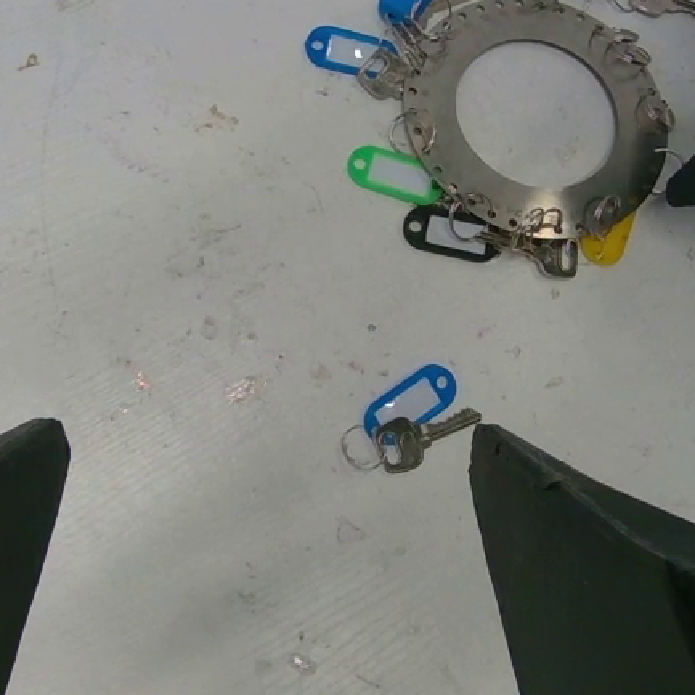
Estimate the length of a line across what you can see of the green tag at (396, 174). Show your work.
Physical span: about 4.6 cm
Edges: (349, 160), (438, 188)
Apparent span = sqrt((438 - 349)^2 + (188 - 160)^2) = 93 px
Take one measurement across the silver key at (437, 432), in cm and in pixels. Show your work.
Physical span: about 5.1 cm
Edges: (380, 451), (481, 418)
Apparent span = sqrt((481 - 380)^2 + (451 - 418)^2) = 106 px
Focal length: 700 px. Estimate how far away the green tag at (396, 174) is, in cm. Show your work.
Distance = focal length * physical span / apparent span = 700 * 4.6 / 93 = 34.6 cm
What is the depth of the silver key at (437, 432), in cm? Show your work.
Distance = focal length * physical span / apparent span = 700 * 5.1 / 106 = 33.7 cm
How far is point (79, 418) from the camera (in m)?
0.31
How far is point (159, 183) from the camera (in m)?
0.33
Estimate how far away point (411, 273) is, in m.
0.34
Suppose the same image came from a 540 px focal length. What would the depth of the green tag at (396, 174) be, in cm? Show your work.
Distance = focal length * physical span / apparent span = 540 * 4.6 / 93 = 26.7 cm
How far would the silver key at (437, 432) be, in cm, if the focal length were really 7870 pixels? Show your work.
Distance = focal length * physical span / apparent span = 7870 * 5.1 / 106 = 378.7 cm
